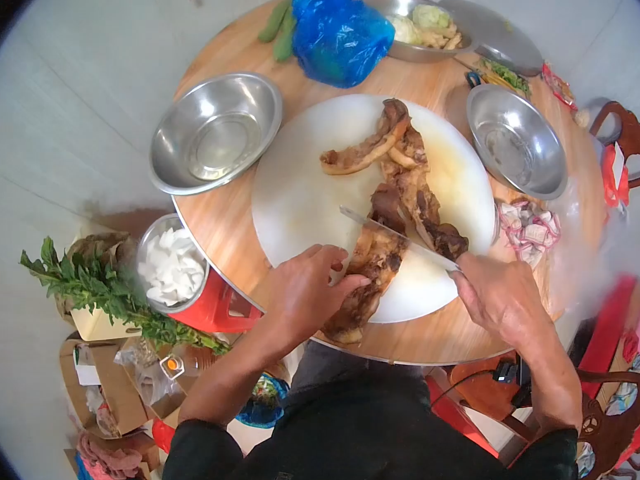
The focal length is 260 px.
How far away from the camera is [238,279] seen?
41.4 centimetres

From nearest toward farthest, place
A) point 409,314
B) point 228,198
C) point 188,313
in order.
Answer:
point 409,314, point 228,198, point 188,313

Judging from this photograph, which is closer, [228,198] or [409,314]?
[409,314]

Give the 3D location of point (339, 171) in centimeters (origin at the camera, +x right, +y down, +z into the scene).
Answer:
(3.0, -10.7, 38.8)

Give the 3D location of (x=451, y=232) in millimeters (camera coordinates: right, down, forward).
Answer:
(190, -12, 334)

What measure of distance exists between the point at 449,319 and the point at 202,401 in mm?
400

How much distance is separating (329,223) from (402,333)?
8.41 inches

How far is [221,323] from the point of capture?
69.0 cm

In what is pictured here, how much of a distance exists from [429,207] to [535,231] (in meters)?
0.237

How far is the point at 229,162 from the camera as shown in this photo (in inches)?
18.44

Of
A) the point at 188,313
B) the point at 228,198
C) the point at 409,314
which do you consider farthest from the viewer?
the point at 188,313

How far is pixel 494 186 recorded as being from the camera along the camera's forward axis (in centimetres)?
41.3

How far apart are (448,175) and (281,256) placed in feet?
1.038

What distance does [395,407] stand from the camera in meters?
0.434

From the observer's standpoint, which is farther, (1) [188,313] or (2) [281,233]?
(1) [188,313]

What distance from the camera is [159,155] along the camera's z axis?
1.297ft

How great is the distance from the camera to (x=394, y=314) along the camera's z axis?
1.151ft

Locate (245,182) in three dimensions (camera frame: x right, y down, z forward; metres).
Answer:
(-0.139, -0.107, 0.449)

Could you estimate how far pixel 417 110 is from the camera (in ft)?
1.470

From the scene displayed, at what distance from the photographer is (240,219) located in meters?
0.436

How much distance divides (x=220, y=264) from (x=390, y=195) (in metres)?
0.300

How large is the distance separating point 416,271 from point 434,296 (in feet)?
0.160
